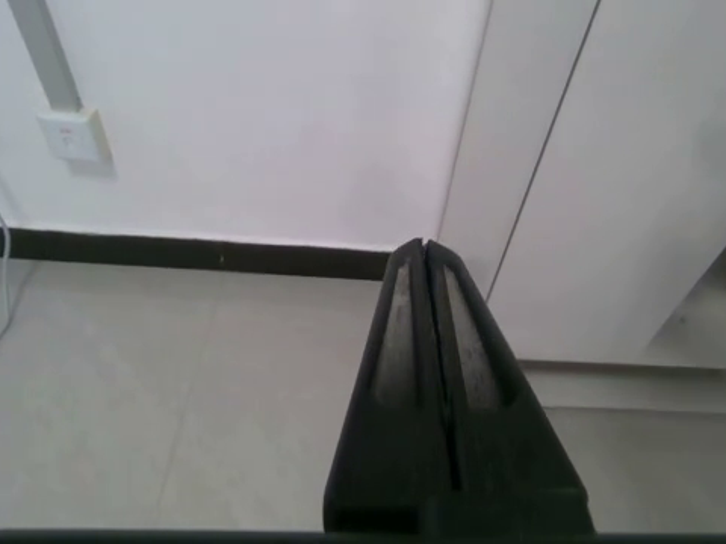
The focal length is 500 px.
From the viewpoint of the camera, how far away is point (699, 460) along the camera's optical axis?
0.65 metres

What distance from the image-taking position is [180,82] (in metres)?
0.60

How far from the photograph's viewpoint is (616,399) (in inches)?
26.99

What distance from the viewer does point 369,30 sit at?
55.7 cm

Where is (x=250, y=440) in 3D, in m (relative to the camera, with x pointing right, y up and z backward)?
(-0.140, -0.209, -0.615)

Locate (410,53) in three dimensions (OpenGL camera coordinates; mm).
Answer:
(55, 253, -572)

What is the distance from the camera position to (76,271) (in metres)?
0.77

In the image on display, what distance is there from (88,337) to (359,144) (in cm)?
45.7

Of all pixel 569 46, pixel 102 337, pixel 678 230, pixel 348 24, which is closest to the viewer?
pixel 569 46

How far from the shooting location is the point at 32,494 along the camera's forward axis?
0.55 metres

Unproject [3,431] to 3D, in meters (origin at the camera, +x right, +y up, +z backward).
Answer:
(-0.431, -0.192, -0.602)

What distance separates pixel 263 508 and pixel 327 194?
408 millimetres

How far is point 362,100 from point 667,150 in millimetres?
350

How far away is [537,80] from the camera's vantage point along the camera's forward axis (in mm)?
355

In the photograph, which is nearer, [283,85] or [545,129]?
[545,129]

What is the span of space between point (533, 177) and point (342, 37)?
295mm

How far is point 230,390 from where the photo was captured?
0.66 m

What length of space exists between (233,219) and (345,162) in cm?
18.9

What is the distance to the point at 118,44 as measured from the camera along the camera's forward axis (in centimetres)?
56.7

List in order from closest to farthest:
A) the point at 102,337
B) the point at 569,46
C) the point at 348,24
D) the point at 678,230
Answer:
the point at 569,46 → the point at 678,230 → the point at 348,24 → the point at 102,337

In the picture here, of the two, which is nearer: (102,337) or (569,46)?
(569,46)

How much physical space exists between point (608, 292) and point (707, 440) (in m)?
0.35

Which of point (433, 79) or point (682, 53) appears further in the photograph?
point (433, 79)
